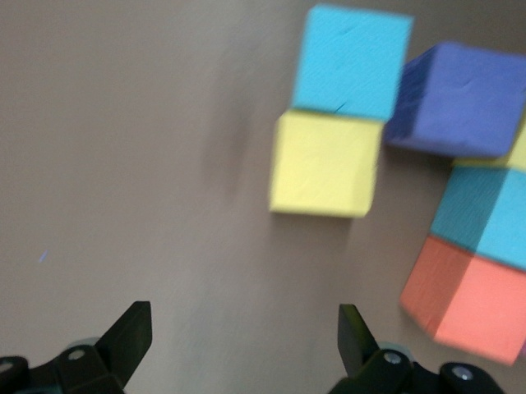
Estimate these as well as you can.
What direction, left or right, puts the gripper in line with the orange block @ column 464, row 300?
Right
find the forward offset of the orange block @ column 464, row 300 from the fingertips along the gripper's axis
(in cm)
~4 centimetres
